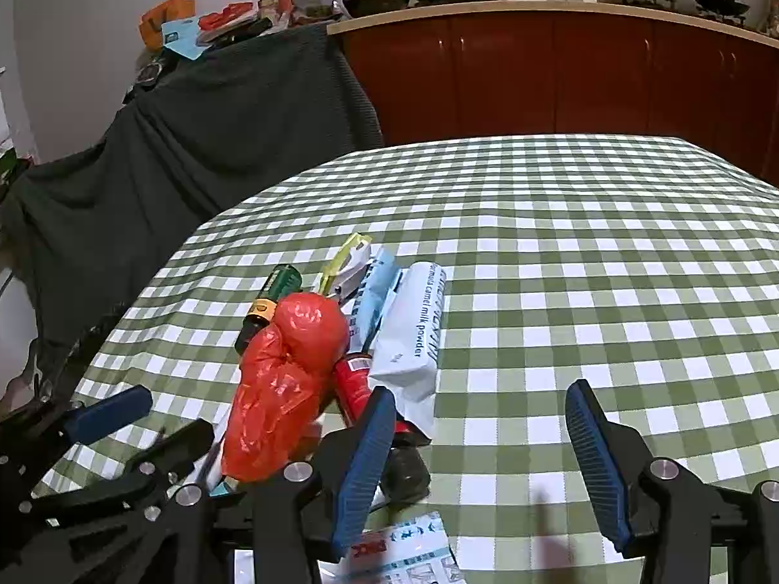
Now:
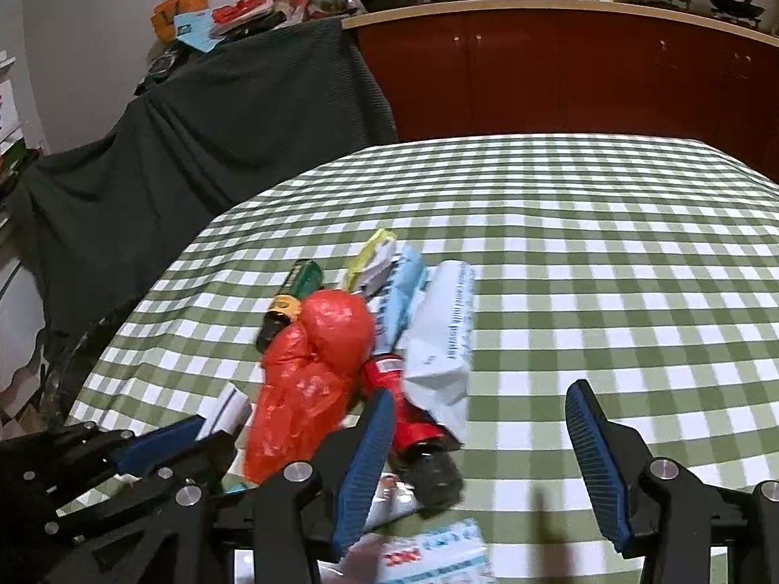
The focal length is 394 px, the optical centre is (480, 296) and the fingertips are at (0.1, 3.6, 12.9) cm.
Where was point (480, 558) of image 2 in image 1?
[444, 550]
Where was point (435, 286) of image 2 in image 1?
[405, 288]
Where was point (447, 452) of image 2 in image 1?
[414, 447]
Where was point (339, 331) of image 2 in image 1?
[311, 332]
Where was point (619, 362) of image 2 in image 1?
[587, 358]
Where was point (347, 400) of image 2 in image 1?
[320, 399]
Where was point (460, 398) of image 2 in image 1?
[427, 395]
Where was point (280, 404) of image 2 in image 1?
[255, 402]
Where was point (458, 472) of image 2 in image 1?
[425, 466]
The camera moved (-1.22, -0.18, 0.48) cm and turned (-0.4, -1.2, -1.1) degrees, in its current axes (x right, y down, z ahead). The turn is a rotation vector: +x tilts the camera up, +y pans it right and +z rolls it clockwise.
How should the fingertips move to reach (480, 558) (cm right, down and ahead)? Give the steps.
In image 1: (444, 550)
Lens distortion: too large to triangulate
Estimated depth ~ 11.5 cm
Right of the camera ~ 0.0 cm
Down from the camera ~ 9.1 cm
From the fingertips = (right, down, depth) - fingertips = (0.0, 9.1, 11.5) - (0.1, 3.6, 12.9) = (-0.1, 5.5, -1.4) cm
Is that point where the fingertips would close? no
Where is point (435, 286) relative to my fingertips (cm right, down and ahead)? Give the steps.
In image 1: (405, 288)
Lens distortion: small
Without the rotation = (405, 288) rotated by (0.4, 1.2, 1.1) degrees = (414, 284)
Disparity in x = 414 - 435 = -21 px
Pixels from centre = 414 - 480 = -66 px
Depth = (focal length * move right - pixels from centre * move ahead) / disparity = (394 * (-1.22) - (-66) * 0.48) / (-21) = (-480.68 - (-31.68)) / (-21) = -449 / (-21) = 21.4 cm
Right of the camera = (x - centre x) * depth / focal length = (435 - 480) * 21.4 / 394 = -2.4 cm
Down from the camera = (y - centre y) * depth / focal length = (286 - 296) * 21.4 / 394 = -0.5 cm
From the fingertips = (right, down, depth) - fingertips = (-2.4, -0.5, 21.4) - (0.1, 3.6, 12.9) = (-2.5, -4.1, 8.5) cm
Is that point where the fingertips would close? no
